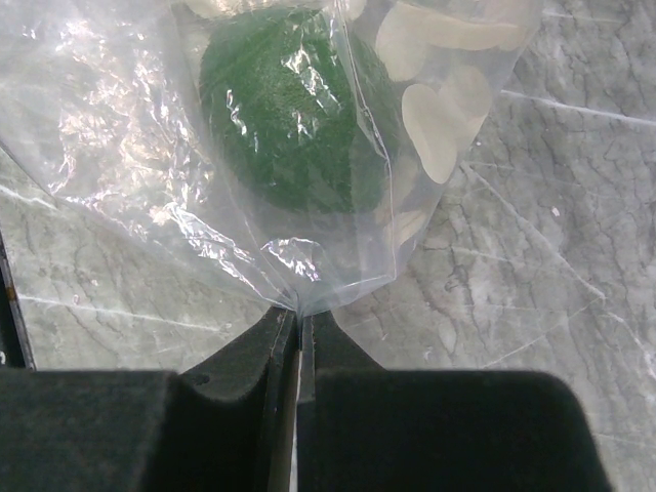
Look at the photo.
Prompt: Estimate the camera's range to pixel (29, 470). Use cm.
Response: It's about 2.9 cm away.

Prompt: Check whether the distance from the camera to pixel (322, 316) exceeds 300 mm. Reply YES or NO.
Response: NO

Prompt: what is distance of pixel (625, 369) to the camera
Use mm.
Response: Close to 213 mm.

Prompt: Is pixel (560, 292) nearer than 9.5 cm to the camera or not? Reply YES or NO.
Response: NO

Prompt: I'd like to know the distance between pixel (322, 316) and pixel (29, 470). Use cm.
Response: It's about 8.9 cm.

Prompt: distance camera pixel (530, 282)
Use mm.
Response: Pixel (530, 282) sits about 209 mm away.

